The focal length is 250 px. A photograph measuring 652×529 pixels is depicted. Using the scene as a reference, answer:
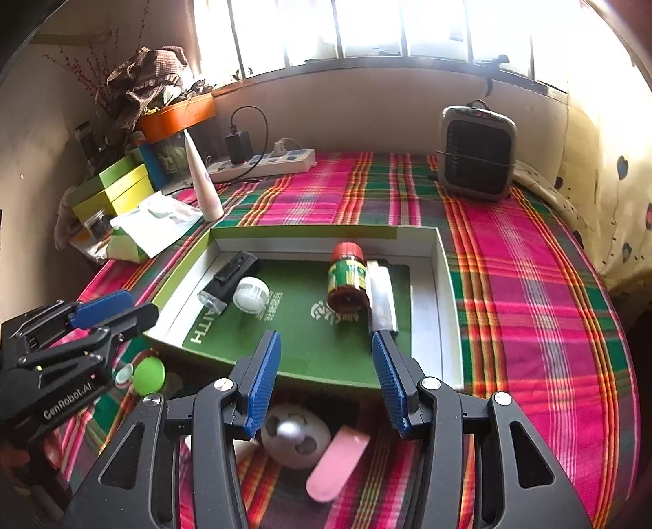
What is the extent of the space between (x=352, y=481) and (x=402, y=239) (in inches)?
7.86

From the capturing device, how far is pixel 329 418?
141 mm

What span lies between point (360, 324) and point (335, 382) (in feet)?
0.236

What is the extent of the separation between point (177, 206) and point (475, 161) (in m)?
0.463

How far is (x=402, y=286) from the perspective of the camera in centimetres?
21.0

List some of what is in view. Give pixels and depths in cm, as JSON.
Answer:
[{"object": "silver bar", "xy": [382, 301], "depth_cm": 18.8}, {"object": "red-capped bottle", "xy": [346, 281], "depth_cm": 18.1}, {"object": "small white jar", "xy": [250, 295], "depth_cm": 19.6}, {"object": "shallow green-floored tray", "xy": [443, 285], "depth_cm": 18.0}, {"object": "green round lid", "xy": [149, 375], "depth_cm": 14.0}, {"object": "white round gadget", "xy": [295, 438], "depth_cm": 11.6}]

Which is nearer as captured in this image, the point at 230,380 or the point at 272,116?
the point at 230,380

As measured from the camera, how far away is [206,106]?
0.524m

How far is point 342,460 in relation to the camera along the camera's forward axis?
10.4cm

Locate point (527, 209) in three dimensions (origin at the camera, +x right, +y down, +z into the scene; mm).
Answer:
(314, -98, 285)

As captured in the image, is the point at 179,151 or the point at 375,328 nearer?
the point at 375,328

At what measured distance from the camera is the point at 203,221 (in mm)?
355

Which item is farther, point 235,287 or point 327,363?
point 235,287

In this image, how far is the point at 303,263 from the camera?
0.248 meters

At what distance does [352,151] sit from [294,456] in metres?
0.572

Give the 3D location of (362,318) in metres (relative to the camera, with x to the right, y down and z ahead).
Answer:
(0.030, 0.035, 0.193)

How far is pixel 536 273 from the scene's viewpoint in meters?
0.197

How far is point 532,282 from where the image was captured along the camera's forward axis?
19.0cm
